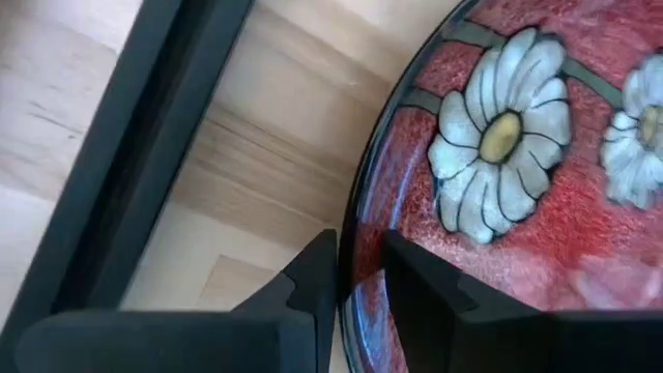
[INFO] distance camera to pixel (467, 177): 12 centimeters.
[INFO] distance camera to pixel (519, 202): 13 centimeters.
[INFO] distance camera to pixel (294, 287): 7 centimeters.
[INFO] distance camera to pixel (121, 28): 8 centimeters.
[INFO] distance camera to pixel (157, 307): 10 centimeters.
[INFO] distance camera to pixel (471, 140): 12 centimeters.
